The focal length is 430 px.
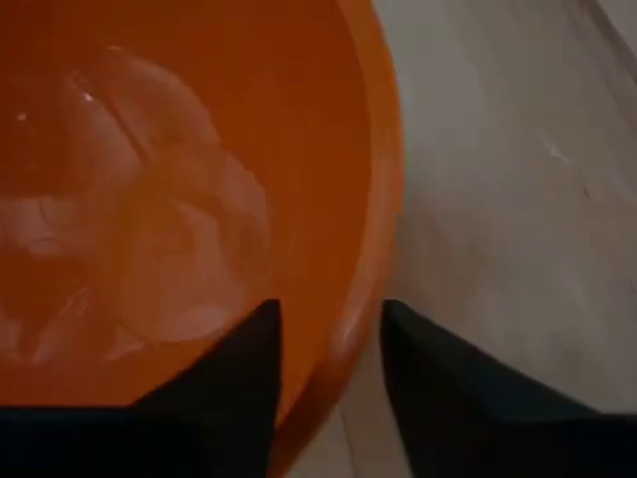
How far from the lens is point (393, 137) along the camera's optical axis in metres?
0.101

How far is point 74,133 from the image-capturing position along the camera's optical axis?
0.571 ft

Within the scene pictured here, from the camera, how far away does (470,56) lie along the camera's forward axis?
0.169 meters

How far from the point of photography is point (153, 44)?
16.6 cm

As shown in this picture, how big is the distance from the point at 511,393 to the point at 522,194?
10.1 cm

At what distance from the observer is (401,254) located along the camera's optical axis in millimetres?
159

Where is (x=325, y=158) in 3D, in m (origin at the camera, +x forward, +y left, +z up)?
(0.134, -0.002, 0.025)

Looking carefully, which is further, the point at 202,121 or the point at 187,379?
the point at 202,121

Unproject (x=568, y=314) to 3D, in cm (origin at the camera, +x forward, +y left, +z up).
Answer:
(13.2, -7.4, -2.2)

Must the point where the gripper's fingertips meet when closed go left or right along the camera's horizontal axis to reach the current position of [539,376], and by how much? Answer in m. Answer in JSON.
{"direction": "right", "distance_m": 0.062}

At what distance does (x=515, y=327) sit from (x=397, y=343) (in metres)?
0.067

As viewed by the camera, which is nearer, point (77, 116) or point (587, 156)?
point (587, 156)

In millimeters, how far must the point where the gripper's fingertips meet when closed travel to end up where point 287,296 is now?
30

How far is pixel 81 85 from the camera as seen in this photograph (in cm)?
17.3

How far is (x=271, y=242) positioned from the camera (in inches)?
5.98

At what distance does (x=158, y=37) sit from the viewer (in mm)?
164

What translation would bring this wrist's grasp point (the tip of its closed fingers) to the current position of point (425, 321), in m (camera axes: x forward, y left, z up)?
(-0.019, -0.019, 0.002)

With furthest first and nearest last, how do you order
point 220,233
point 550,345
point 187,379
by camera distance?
point 220,233, point 550,345, point 187,379

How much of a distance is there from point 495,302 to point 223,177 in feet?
0.346

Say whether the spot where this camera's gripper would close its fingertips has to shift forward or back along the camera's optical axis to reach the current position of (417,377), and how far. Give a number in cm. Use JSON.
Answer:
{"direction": "back", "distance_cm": 3.0}

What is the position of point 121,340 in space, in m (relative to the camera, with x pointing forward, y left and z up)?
(0.154, 0.073, -0.038)

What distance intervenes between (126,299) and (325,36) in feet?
0.380

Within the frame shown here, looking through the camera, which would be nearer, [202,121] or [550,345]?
[550,345]

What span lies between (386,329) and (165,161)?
119 mm

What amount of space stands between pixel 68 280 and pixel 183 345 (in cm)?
5.7

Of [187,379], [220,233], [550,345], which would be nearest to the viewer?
[187,379]

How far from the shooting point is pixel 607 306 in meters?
0.129
